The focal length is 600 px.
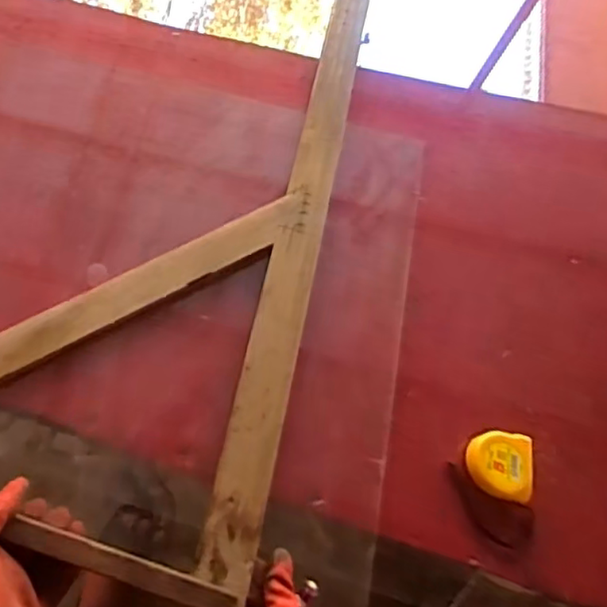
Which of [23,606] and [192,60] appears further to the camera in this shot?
[192,60]

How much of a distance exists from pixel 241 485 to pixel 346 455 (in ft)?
0.461

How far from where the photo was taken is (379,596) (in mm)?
1646

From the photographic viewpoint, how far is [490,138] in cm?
102.2

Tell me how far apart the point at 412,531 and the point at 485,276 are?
13.68 inches

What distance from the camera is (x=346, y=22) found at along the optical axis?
0.991 metres

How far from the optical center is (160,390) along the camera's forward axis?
77.3cm

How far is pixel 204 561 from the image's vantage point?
69.9cm

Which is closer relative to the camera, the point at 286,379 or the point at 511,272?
the point at 286,379

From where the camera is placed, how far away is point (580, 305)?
93.0 centimetres

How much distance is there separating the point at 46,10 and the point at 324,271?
2.181ft

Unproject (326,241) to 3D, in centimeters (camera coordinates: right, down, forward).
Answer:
(3.0, -9.2, 86.9)

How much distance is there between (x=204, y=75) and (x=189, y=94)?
0.164 ft

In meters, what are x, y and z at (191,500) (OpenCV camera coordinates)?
(-0.132, 0.218, 0.733)

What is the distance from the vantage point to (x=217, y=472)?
0.735 m

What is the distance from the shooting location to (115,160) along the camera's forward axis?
2.802ft

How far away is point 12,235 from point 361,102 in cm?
60.2

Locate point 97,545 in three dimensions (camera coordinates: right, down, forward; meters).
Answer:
(-0.225, 0.254, 0.680)

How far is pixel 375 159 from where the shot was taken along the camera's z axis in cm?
94.5

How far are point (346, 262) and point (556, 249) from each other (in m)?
0.311

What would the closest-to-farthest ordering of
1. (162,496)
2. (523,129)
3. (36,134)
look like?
(162,496)
(36,134)
(523,129)

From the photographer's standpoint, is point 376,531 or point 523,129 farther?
point 523,129

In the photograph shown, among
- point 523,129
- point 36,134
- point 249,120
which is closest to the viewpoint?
point 36,134
